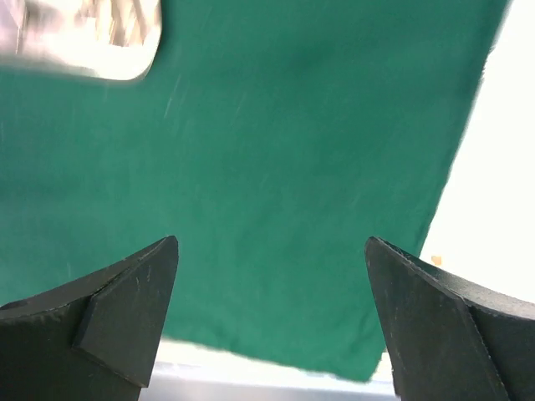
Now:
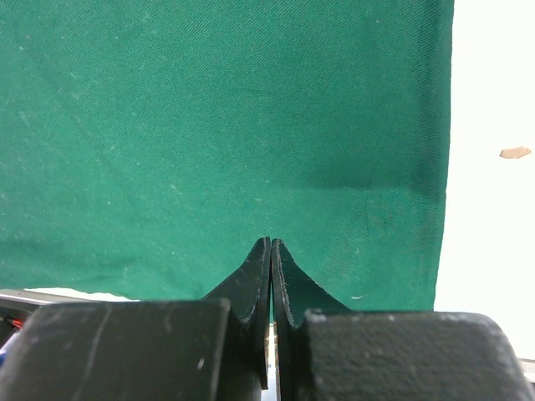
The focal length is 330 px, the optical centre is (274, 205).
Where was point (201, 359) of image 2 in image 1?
on the gripper
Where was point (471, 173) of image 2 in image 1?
[471, 231]
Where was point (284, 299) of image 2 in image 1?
on the gripper
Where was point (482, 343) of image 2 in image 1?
on the gripper
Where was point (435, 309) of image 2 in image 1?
on the gripper
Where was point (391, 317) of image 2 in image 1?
on the gripper
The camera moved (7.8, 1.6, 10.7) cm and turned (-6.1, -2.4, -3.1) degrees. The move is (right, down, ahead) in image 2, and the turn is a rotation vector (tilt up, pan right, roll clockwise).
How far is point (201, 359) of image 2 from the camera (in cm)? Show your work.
In image 1: it moves with the camera, so can't triangulate
Depth ~ 3.0 cm
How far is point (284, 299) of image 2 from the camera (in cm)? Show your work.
In image 1: it moves with the camera, so can't triangulate
Depth ~ 8.0 cm
